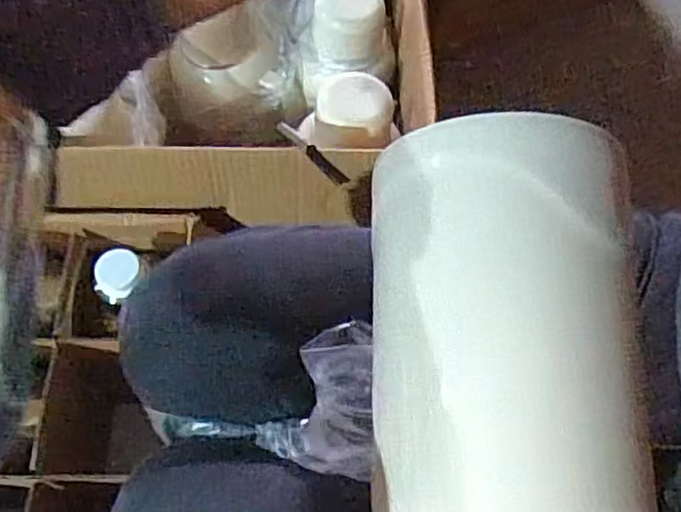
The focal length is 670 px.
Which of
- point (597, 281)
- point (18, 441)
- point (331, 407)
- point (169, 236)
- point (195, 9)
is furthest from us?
point (169, 236)

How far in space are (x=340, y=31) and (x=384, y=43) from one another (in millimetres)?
58

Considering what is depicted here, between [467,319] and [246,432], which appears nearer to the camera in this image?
[467,319]

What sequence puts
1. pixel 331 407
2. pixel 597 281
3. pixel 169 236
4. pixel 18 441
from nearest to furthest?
pixel 597 281 < pixel 331 407 < pixel 18 441 < pixel 169 236

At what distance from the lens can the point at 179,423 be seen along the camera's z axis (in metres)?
0.41

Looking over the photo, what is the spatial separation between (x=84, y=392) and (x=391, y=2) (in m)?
0.55

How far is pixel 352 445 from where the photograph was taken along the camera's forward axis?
0.38 metres

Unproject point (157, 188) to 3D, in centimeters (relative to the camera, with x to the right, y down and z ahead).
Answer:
(-18.3, -6.7, 67.2)

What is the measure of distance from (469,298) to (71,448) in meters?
0.49

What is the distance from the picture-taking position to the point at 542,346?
0.29 m

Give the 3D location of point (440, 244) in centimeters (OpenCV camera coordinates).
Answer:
(4.6, -0.5, 30.7)

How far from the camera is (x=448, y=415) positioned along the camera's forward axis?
0.29m

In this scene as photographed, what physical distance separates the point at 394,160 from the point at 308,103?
19.33 inches

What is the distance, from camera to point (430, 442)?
293 mm

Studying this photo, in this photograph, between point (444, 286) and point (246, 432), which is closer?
point (444, 286)

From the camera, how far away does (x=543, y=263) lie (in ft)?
0.98

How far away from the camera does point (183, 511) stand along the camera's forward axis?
0.37 metres

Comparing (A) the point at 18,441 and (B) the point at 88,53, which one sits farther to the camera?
(A) the point at 18,441

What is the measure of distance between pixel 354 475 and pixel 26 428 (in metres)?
0.39

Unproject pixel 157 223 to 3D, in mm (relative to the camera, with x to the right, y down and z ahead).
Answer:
(-182, -32, 669)

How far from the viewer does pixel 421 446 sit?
0.963 ft

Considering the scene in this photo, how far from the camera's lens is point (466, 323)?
0.30m

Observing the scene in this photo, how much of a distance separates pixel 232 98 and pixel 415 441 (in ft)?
1.93
